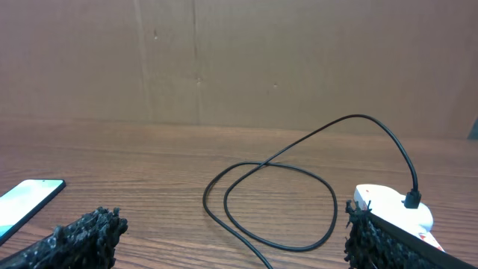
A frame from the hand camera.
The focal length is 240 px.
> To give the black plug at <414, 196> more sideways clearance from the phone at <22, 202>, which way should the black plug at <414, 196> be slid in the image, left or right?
right
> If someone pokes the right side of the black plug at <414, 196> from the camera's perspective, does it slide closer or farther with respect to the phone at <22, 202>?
closer
